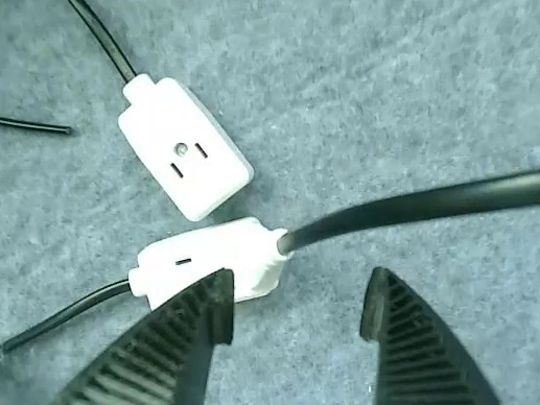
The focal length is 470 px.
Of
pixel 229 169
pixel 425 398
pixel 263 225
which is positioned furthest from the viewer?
pixel 263 225

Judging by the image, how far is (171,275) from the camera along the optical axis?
0.585 ft

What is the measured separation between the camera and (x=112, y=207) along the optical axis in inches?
7.78

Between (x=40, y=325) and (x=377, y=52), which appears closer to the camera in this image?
(x=377, y=52)

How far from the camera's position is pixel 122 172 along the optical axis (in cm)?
19.5

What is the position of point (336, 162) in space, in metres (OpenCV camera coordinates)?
(0.027, -0.016, 0.190)

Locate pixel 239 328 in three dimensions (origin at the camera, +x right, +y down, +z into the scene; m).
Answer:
(-0.013, 0.054, 0.205)

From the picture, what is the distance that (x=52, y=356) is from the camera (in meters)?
0.211

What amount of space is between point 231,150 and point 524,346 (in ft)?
0.482

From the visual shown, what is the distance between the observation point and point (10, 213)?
0.201m

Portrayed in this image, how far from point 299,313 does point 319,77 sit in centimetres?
9.8

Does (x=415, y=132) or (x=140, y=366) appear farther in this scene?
(x=415, y=132)

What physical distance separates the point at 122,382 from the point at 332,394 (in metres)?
0.145

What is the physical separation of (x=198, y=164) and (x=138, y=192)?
38 mm

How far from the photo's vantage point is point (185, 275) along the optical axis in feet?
0.580

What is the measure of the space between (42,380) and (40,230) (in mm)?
69

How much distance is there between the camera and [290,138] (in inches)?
7.46

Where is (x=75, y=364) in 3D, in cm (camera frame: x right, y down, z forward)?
(-8.6, 7.2, 21.1)

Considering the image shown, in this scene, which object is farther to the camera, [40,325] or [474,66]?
[40,325]

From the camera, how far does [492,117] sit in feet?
0.603

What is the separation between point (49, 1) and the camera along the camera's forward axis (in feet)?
0.610

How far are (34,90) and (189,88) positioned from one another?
6.3cm

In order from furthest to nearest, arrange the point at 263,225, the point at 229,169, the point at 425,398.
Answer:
the point at 263,225 → the point at 229,169 → the point at 425,398
